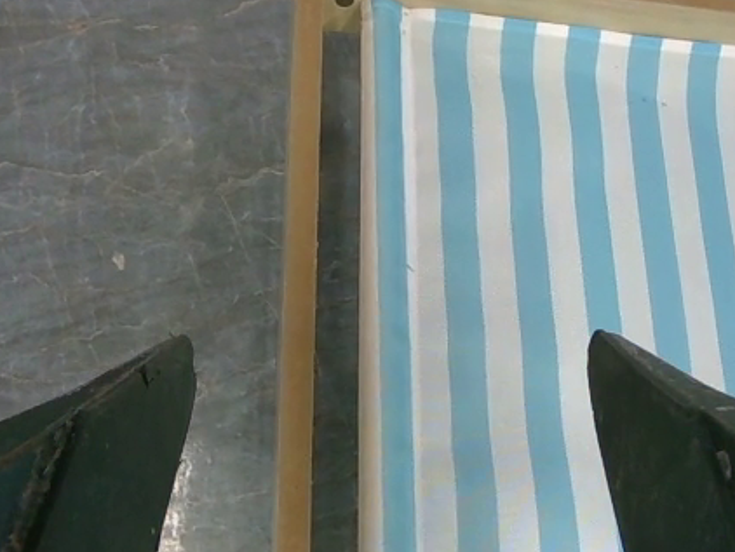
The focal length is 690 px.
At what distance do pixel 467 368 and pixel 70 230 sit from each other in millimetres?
249

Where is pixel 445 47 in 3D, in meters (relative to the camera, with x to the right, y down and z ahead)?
(0.043, -0.125, 0.371)

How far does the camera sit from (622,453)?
0.409 ft

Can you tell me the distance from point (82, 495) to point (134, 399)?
2.1 centimetres

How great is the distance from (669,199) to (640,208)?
2.1cm

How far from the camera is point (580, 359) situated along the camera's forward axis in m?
0.346

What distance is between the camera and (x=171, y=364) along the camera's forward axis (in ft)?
0.442

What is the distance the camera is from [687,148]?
0.388 meters

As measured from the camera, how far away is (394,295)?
1.074 ft

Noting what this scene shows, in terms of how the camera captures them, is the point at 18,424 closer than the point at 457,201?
Yes

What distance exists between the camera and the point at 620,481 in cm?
12.6

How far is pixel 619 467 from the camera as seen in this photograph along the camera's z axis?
0.127m

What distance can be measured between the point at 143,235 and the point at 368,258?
0.534 ft

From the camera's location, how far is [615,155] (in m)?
0.379

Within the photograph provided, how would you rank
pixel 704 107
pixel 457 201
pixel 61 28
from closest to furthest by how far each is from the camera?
pixel 457 201 < pixel 704 107 < pixel 61 28

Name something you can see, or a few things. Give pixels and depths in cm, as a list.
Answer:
- light-wood end rail (296,277): 27.4 cm

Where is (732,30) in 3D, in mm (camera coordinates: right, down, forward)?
(213, -143, 383)

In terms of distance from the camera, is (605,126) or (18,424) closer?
(18,424)
